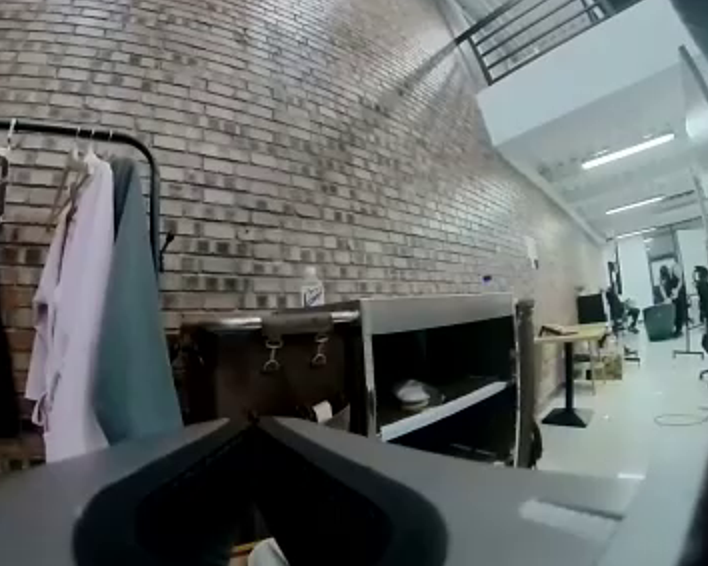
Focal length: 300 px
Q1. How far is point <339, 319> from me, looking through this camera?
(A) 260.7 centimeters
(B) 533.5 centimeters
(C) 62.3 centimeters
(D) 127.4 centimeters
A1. C

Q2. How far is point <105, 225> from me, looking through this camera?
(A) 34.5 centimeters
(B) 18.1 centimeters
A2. A

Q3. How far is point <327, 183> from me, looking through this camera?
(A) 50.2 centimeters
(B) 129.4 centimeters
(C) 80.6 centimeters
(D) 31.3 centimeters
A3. B

